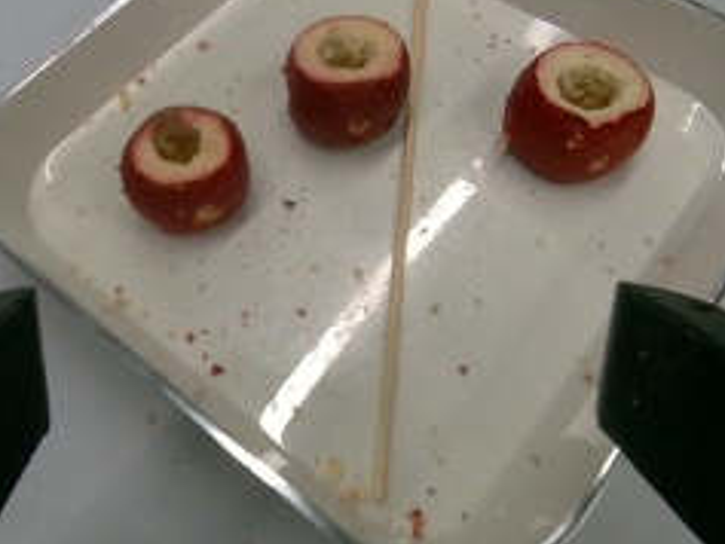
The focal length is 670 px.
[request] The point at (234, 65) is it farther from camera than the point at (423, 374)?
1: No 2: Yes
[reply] 2
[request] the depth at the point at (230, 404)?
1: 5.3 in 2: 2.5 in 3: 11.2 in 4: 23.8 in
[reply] 1
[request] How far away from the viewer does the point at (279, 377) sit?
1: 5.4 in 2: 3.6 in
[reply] 1
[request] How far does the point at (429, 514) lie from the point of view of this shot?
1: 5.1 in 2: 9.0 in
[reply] 1
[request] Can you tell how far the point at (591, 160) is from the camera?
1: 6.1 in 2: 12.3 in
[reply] 1
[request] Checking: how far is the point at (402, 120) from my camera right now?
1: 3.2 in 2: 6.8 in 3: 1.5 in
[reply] 2
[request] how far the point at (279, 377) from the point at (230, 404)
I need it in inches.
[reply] 0.5 in
